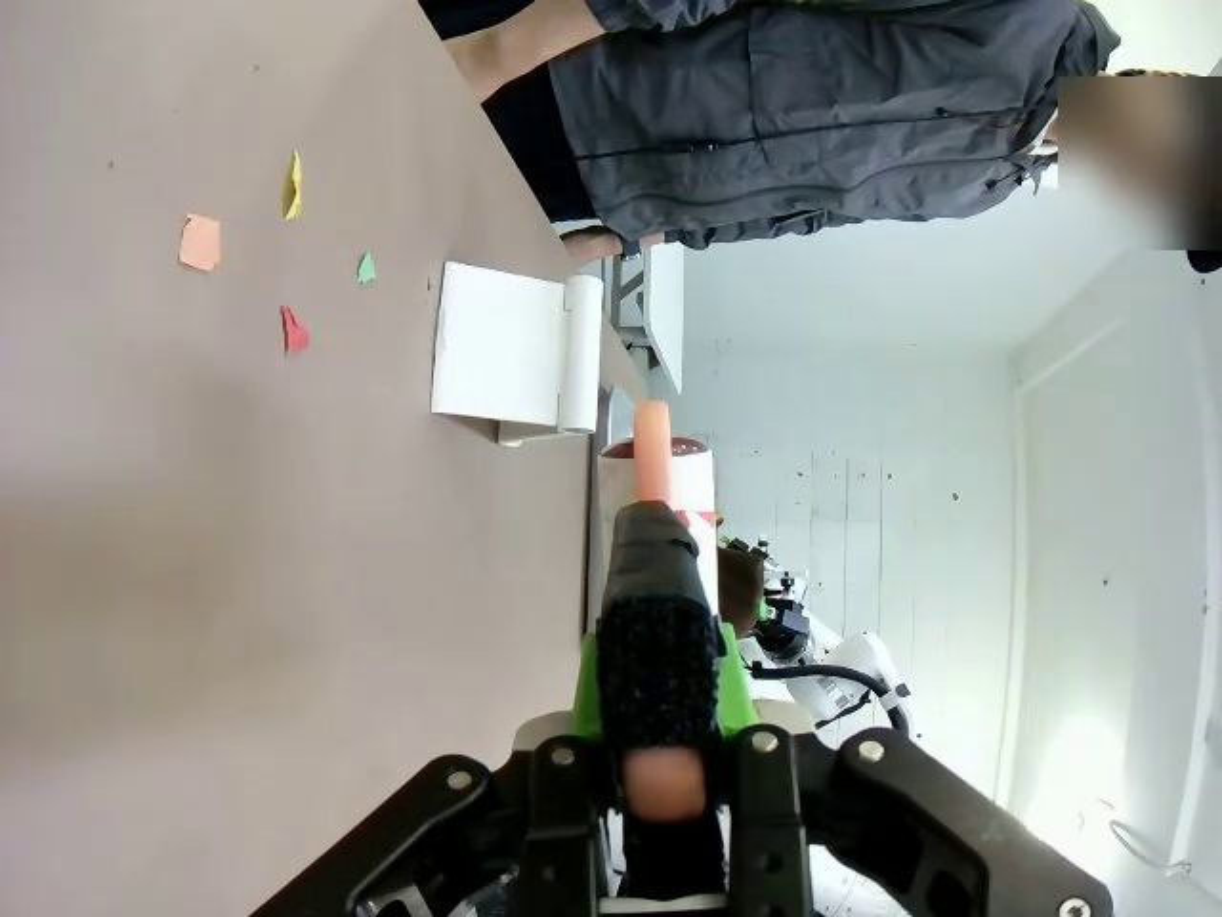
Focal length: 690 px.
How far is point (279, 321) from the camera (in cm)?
27.3
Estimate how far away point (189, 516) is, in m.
0.225
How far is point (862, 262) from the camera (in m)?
3.631
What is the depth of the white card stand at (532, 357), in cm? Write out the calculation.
True size ≈ 10.9 cm
Endpoints: (437, 350), (599, 362)
Size in the image = √((599 - 437)² + (362 - 350)²) = 162 px
Depth = focal length · true size / size in the image = 690 · 10.9 / 162 = 46.4 cm
